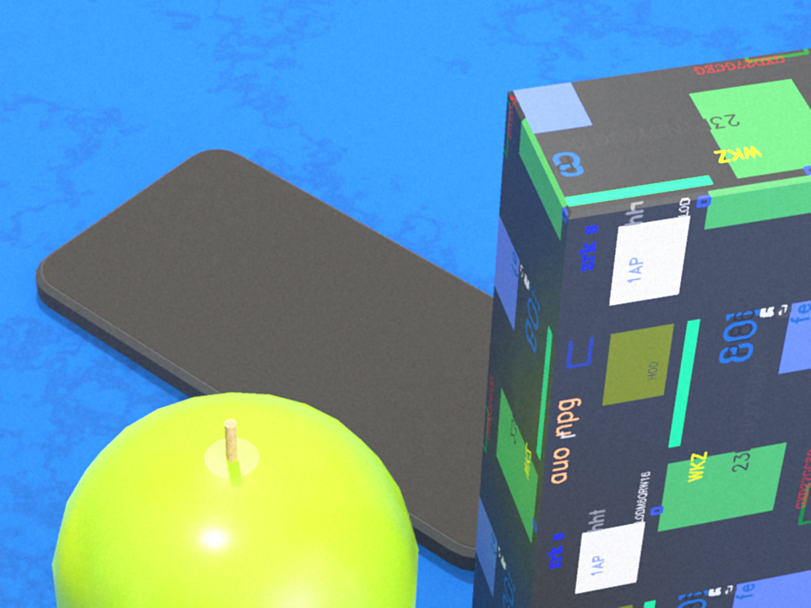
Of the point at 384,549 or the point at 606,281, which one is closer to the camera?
the point at 606,281

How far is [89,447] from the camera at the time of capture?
557 mm

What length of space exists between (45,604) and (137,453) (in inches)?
2.97

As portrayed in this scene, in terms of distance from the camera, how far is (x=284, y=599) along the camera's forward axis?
444 mm

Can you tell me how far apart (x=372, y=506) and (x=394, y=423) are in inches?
3.67

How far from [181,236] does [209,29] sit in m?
0.107

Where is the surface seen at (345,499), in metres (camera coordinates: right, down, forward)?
(-0.013, 0.041, 0.457)

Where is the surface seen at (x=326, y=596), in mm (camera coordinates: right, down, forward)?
(-16, 59, 447)

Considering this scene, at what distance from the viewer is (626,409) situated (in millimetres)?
419

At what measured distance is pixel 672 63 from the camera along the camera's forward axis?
26.81 inches

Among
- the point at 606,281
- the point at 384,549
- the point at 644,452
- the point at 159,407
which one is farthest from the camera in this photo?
the point at 159,407

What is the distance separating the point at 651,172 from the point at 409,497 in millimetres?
168

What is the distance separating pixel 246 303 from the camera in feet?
1.920

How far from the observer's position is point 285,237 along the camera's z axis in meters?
0.605

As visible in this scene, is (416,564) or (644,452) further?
(416,564)

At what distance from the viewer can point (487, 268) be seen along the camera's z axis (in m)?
0.610

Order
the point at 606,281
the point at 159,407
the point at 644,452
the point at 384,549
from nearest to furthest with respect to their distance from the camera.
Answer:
the point at 606,281 → the point at 644,452 → the point at 384,549 → the point at 159,407

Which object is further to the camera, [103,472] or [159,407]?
[159,407]

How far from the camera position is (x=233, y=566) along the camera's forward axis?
443 millimetres

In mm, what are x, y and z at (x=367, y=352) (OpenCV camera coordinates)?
(-10, 13, 573)

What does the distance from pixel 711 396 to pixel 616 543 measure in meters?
0.042

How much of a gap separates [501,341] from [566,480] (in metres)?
0.032

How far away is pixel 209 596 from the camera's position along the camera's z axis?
0.442 metres
